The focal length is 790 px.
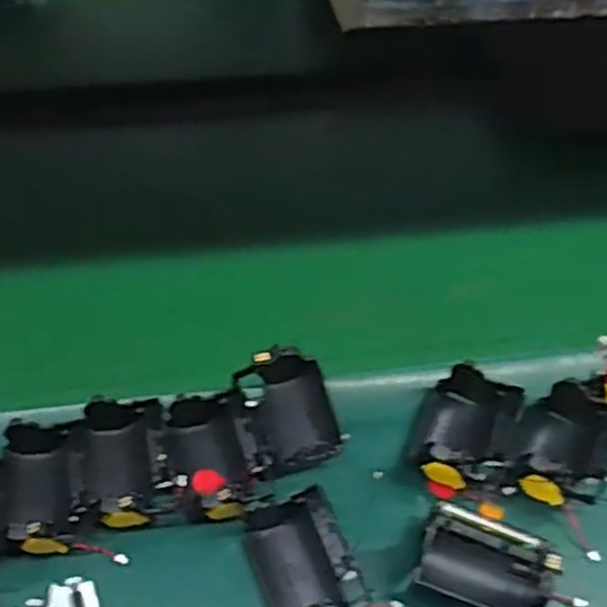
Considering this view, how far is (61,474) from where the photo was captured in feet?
1.422

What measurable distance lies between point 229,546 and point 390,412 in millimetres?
135

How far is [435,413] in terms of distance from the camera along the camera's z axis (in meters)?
0.510

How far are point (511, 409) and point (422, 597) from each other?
128 mm

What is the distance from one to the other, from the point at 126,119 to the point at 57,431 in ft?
1.146

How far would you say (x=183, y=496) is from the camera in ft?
1.469

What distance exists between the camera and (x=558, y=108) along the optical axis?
2.557ft

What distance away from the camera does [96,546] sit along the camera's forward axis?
42.2 centimetres

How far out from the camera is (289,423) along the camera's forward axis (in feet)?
1.609

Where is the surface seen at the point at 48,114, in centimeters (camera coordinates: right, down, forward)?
(-22.5, -16.2, 68.8)

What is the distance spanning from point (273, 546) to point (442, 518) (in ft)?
0.321

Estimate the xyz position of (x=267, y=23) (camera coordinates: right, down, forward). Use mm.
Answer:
(-44, -289, 867)

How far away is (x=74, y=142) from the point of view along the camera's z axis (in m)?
0.684

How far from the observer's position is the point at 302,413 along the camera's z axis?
494 mm

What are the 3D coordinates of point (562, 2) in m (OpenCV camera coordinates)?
(0.232, -0.272, 0.802)

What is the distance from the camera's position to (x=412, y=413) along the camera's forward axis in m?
0.508
